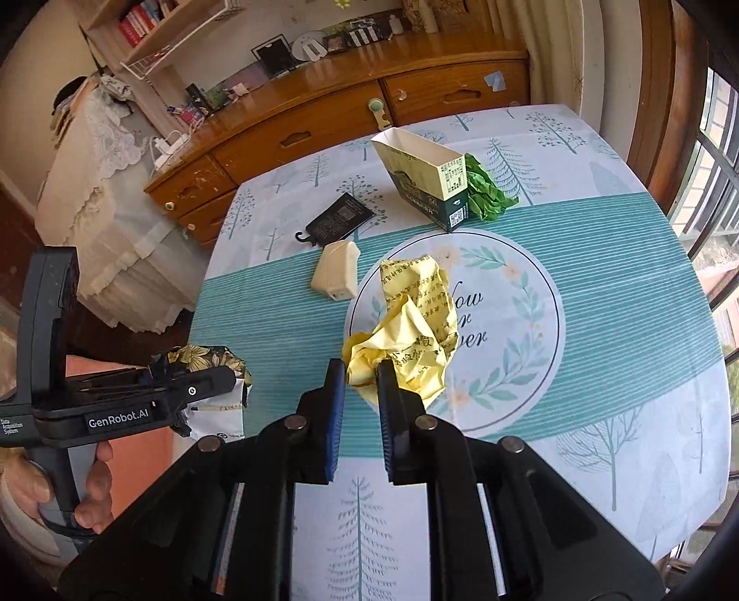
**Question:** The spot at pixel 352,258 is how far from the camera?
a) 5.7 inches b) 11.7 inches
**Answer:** b

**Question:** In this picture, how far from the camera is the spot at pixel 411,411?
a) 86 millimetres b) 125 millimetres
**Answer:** a

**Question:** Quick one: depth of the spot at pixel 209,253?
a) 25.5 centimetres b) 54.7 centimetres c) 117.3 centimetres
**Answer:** c

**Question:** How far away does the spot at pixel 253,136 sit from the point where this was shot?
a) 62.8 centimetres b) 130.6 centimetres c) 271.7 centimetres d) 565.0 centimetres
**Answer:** a

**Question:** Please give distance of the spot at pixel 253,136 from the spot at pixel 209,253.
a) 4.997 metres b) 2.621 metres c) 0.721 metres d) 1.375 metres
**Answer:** c

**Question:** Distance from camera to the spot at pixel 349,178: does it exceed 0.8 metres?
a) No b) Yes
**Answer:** a

